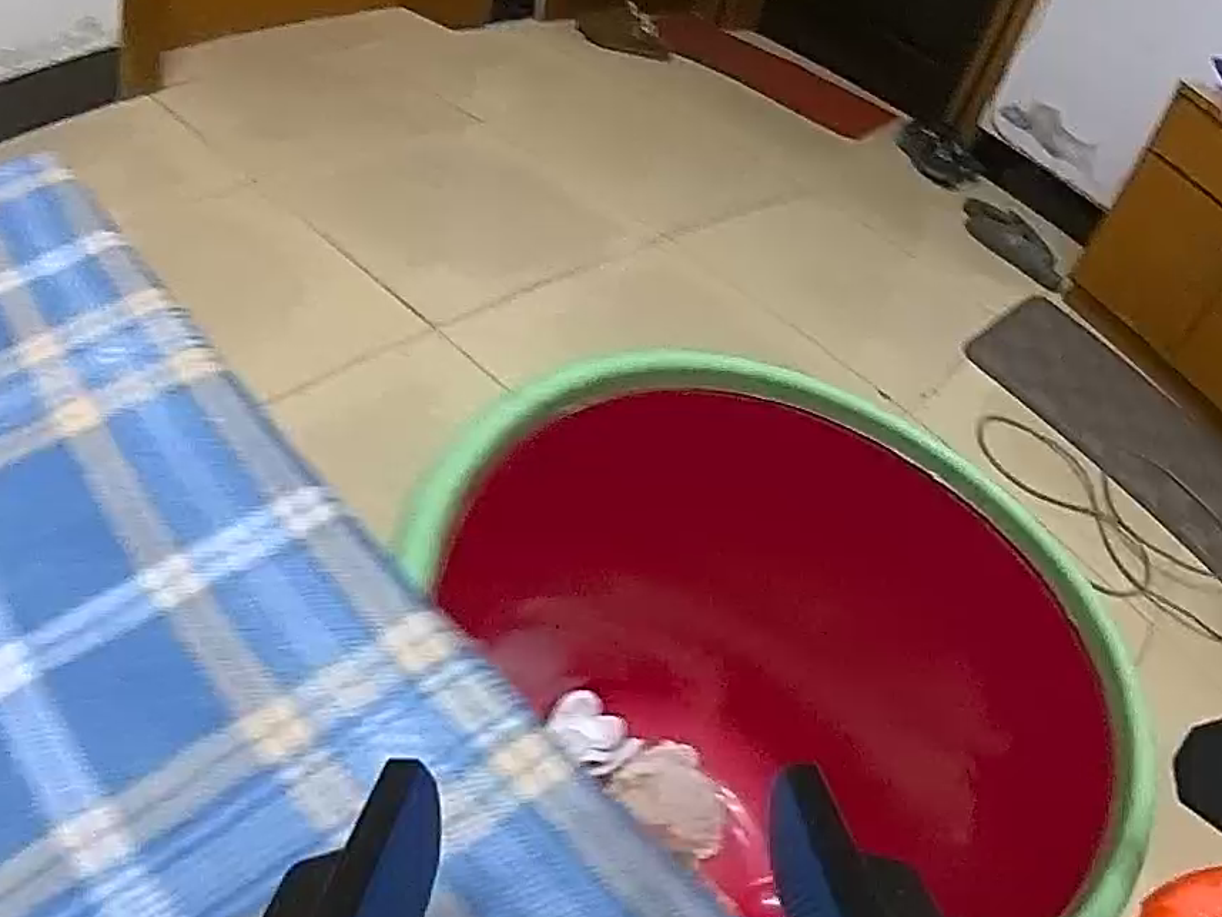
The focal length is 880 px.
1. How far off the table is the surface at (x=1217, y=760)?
~3.0 in
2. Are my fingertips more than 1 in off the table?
yes
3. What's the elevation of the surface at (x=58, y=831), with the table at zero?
~0.0 in
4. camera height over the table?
~6.8 in
